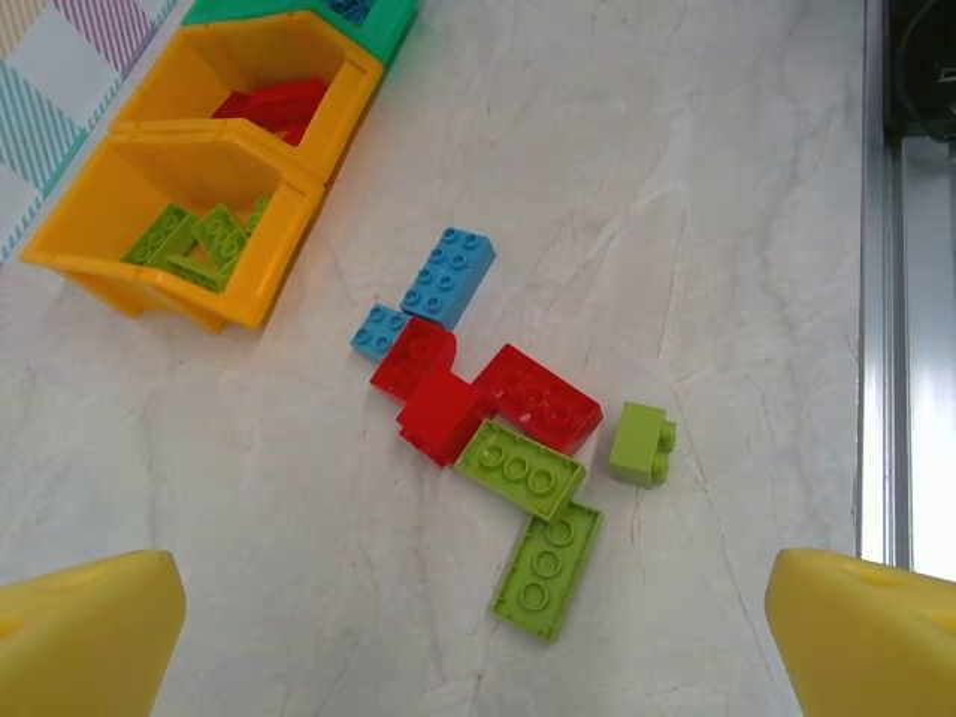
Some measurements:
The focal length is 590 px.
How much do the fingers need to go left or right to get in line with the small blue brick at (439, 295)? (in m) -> Should be 0.018 metres to the left.
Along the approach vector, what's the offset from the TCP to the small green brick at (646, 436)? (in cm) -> 15.8 centimetres.
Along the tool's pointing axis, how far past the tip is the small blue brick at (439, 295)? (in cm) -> 27.0 centimetres in the pointing direction.
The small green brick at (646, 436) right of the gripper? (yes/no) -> Yes.
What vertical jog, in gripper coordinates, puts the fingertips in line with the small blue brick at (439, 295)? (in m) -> In the tool frame, the vertical correction needed to align with the small blue brick at (439, 295) is 0.048 metres down.
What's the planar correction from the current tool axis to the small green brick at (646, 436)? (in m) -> Go 0.081 metres to the right and 0.077 metres down.
